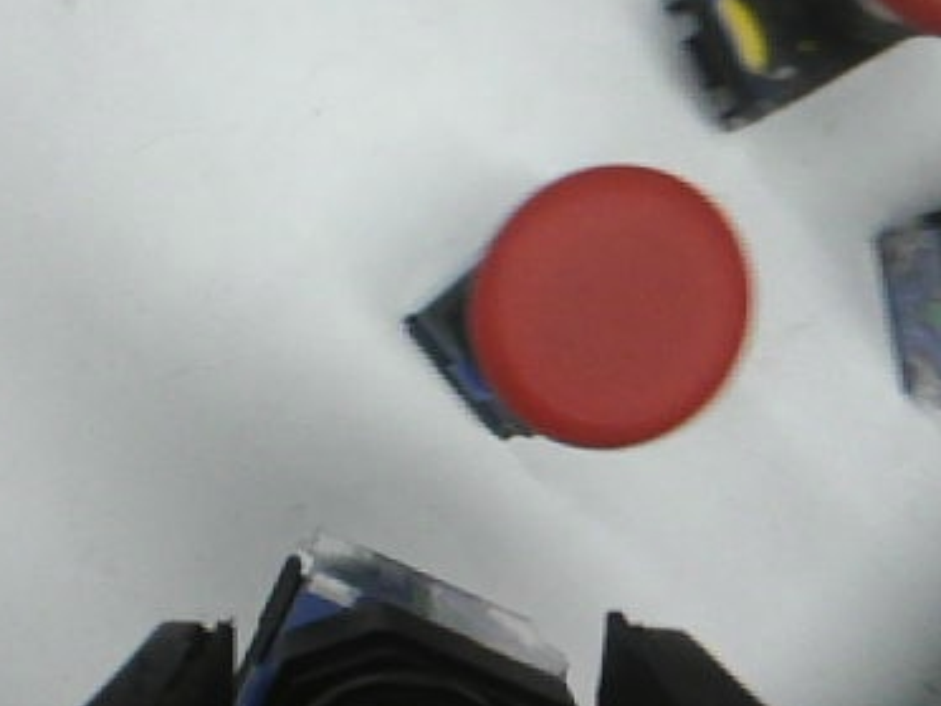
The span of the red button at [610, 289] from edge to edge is 3.7 cm.
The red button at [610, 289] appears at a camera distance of 15.8 cm.
